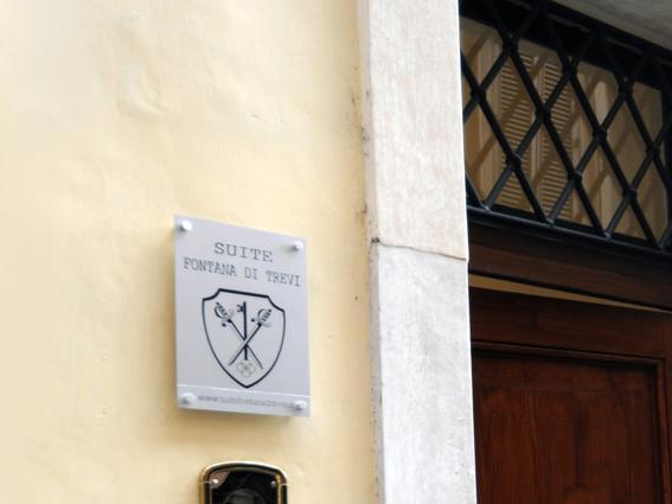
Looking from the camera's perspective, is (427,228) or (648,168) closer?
(427,228)

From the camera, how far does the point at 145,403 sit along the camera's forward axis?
8.72 ft

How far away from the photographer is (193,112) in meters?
2.85

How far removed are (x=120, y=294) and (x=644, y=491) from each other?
76.3 inches

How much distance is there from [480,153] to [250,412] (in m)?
1.20

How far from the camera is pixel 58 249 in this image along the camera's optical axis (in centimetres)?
259

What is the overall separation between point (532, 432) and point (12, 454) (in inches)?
66.4

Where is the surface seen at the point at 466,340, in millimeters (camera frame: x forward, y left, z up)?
(3168, -277, -189)

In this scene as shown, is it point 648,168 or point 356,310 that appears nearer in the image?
point 356,310

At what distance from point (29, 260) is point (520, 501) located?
165 centimetres

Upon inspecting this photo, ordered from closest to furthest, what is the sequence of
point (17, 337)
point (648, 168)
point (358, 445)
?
point (17, 337), point (358, 445), point (648, 168)

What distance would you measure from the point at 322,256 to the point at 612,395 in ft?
4.41

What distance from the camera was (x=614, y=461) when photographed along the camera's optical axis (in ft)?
13.1

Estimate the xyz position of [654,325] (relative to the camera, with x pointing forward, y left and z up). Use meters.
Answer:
(4.17, -0.89, -0.21)

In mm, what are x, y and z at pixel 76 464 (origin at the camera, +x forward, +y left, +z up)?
(2538, 443, -362)

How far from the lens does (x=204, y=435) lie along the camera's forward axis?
2.74 m

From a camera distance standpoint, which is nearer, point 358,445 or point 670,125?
point 358,445

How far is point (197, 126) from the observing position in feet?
9.35

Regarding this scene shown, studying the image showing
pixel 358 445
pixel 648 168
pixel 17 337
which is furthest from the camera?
pixel 648 168

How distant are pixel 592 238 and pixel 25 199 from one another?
1.83m

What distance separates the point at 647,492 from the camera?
13.3 feet

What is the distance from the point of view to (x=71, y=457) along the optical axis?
253cm

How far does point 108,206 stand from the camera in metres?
2.67
